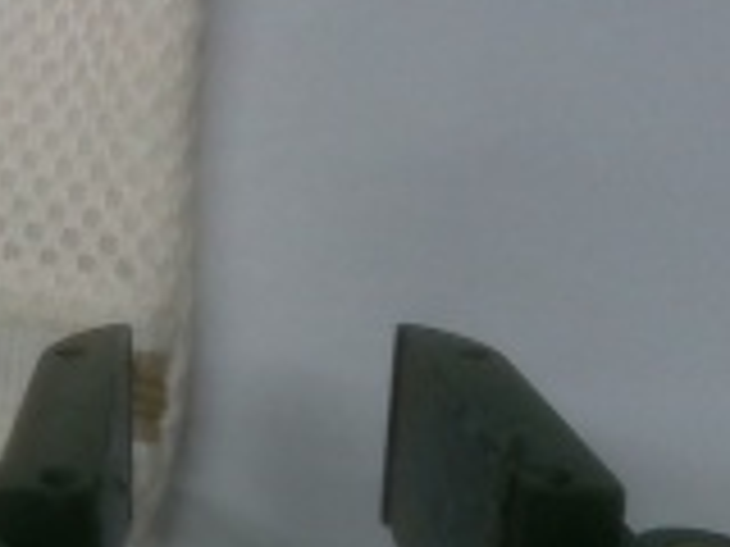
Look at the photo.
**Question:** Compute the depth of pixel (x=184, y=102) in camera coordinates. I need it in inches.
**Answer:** 5.8 inches

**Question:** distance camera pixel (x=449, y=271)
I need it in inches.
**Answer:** 5.9 inches

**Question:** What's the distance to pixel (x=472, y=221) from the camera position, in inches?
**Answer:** 5.9 inches

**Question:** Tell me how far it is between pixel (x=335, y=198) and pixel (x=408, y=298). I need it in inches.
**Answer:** 0.7 inches

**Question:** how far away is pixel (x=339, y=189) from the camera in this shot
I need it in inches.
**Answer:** 5.9 inches

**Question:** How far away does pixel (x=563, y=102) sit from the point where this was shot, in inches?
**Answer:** 5.9 inches

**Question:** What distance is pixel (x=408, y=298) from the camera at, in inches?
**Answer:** 5.9 inches

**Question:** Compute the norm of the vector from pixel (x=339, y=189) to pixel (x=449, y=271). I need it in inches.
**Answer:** 0.8 inches

